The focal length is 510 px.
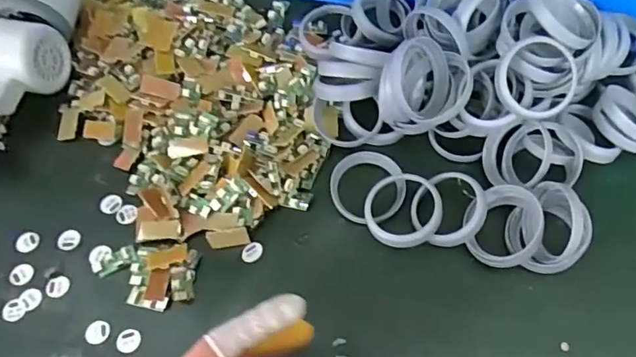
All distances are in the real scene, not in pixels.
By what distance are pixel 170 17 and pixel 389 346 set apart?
38.5 cm

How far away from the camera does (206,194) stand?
17.08 inches

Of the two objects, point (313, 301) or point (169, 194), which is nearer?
point (313, 301)

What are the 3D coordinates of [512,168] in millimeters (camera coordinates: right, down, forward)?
(159, -9, 403)

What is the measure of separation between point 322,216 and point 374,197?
0.04 metres

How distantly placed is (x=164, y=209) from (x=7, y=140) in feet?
0.59

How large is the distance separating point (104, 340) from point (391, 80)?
286 millimetres

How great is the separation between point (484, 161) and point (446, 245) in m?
0.08

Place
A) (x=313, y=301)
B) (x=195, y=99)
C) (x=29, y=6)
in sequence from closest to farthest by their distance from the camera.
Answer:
(x=313, y=301), (x=195, y=99), (x=29, y=6)

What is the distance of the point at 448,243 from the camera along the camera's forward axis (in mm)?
376

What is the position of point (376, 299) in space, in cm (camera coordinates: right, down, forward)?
(4.4, 9.1, 37.7)

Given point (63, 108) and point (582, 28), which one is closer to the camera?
point (582, 28)

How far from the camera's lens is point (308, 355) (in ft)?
1.17

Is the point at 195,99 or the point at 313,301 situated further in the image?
the point at 195,99

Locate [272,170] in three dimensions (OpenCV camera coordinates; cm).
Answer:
(-3.4, -0.5, 41.9)

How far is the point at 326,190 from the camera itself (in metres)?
0.42

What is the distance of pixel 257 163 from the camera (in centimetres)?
43.6

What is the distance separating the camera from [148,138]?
1.582 ft

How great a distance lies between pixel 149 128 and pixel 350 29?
0.20m

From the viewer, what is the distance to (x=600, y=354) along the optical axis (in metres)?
0.33

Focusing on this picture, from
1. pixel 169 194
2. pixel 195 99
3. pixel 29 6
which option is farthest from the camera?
pixel 29 6

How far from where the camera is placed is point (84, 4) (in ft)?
1.93

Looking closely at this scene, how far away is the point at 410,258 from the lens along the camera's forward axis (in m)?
0.39
